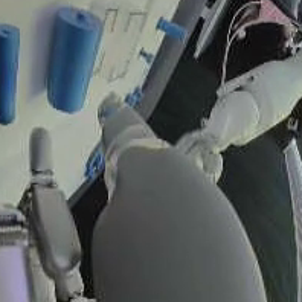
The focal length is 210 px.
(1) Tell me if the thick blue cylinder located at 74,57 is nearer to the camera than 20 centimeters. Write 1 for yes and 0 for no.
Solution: 1
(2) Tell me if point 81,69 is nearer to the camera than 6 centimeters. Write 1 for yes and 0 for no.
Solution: 0
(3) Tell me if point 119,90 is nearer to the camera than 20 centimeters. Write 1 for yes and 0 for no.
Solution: 0
